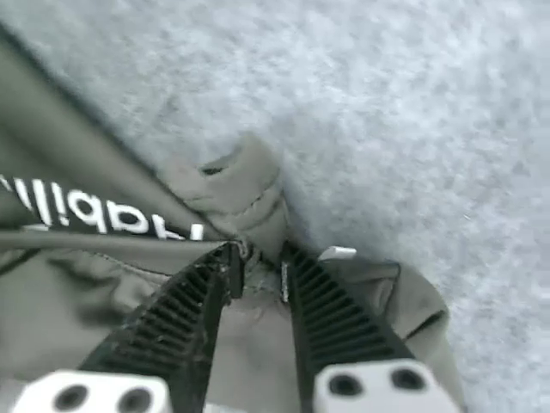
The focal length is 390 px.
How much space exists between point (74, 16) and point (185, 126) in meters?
0.049

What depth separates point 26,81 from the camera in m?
0.130

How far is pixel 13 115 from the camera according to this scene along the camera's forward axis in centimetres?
13.1

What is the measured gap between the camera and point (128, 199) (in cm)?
14.1

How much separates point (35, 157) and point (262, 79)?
83 mm

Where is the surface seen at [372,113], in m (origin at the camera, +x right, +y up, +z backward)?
(0.036, 0.031, -0.138)

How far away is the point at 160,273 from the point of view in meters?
0.154

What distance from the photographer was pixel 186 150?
14.6cm

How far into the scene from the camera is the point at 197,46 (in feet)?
0.429

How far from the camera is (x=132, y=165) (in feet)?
0.453

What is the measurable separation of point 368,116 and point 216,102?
0.054 meters

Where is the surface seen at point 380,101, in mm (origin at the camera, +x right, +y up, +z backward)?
(38, 35, -136)

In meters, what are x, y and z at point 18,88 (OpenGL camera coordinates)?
(-0.083, 0.037, -0.130)

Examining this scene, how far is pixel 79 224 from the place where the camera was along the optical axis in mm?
148

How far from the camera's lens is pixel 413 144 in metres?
0.142

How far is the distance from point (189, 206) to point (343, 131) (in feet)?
0.201

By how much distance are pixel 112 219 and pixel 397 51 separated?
0.382ft

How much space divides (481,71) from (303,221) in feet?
0.267
